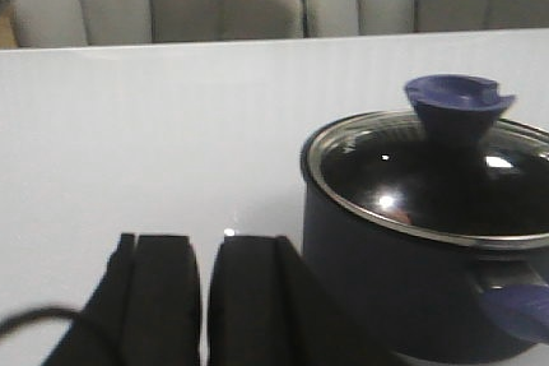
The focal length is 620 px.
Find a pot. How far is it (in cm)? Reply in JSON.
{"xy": [426, 263], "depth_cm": 32.3}
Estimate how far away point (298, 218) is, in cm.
49.2
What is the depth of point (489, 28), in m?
1.158
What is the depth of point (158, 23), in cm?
114.4
